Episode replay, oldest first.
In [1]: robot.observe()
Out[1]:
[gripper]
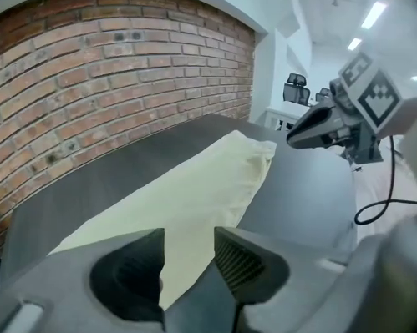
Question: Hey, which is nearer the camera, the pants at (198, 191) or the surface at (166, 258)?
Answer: the surface at (166, 258)

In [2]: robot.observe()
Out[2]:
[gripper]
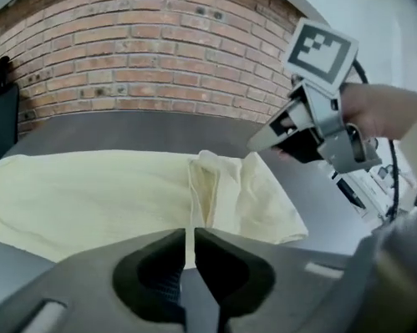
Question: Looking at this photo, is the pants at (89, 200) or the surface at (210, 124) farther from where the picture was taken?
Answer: the surface at (210, 124)

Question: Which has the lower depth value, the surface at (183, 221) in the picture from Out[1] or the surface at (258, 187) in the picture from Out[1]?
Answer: the surface at (183, 221) in the picture from Out[1]

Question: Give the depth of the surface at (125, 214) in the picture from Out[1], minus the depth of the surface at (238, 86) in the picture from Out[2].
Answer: -32 cm

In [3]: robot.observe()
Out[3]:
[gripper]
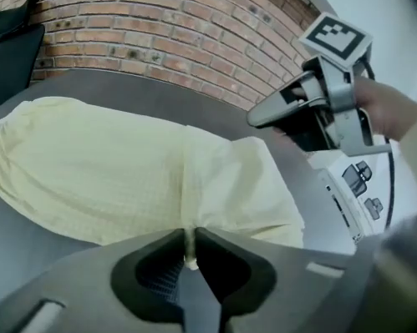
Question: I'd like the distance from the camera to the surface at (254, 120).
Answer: 18 cm

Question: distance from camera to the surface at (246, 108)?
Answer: 64 cm

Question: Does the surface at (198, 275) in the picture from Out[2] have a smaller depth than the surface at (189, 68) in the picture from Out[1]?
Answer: yes

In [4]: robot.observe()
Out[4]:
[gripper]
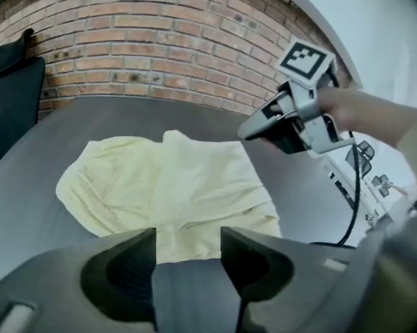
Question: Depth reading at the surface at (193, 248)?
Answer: 14 cm

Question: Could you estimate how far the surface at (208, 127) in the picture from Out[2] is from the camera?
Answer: 47 cm

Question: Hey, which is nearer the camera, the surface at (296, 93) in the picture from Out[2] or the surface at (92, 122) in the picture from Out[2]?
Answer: the surface at (296, 93) in the picture from Out[2]

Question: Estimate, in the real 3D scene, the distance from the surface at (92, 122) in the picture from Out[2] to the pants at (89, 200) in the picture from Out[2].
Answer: 36 cm

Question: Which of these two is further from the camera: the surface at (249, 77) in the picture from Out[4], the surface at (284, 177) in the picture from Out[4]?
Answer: the surface at (249, 77) in the picture from Out[4]

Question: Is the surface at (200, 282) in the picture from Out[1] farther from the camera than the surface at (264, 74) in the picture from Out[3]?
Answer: no

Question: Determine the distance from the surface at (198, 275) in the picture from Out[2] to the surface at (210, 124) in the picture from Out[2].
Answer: 49 cm

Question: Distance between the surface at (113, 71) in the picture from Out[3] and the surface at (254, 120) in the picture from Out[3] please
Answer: 60 cm

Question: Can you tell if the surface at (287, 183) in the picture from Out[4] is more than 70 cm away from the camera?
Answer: no

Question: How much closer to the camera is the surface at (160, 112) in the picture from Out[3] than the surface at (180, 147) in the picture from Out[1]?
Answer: 19 cm

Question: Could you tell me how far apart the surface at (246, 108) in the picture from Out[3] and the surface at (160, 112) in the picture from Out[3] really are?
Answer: 52 cm

